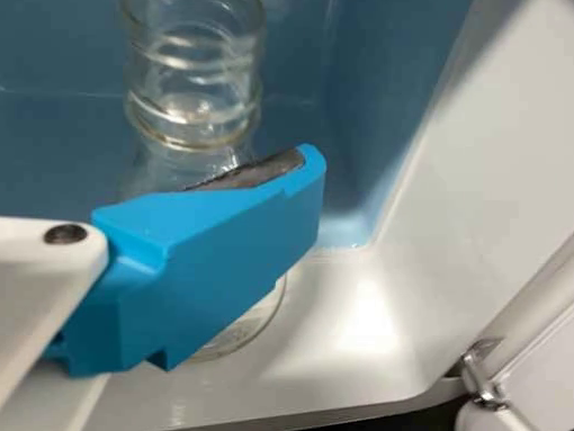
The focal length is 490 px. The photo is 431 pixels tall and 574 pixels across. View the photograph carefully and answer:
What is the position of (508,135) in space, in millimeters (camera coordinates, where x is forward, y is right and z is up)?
(152, 68, 25)

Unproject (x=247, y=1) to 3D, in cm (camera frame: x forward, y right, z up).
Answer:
(12.6, -1.0, 5.4)

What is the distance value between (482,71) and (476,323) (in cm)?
8.6

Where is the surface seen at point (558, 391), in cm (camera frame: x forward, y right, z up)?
(15.8, 8.8, -5.7)

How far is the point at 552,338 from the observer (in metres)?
0.155

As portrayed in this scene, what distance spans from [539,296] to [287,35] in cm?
21.5

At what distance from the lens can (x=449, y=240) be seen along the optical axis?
0.186 meters

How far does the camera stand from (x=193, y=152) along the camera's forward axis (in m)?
0.135

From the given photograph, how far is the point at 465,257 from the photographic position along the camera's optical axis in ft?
0.578

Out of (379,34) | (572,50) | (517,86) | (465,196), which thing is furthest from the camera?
(379,34)

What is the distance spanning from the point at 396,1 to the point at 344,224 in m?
0.112

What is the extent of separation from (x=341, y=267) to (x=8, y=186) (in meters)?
0.175

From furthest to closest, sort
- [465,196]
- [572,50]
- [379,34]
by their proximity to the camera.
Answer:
[379,34], [465,196], [572,50]

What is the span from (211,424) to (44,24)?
0.736 ft

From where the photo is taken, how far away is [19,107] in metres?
0.292

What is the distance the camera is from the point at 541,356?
160 mm

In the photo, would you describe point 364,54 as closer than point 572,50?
No

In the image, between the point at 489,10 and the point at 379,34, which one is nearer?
the point at 489,10

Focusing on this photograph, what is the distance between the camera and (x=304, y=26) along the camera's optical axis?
0.980ft

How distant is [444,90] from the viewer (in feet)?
0.606

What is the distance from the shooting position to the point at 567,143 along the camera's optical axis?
0.129 meters

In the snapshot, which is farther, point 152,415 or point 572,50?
point 152,415

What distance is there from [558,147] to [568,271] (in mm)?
38
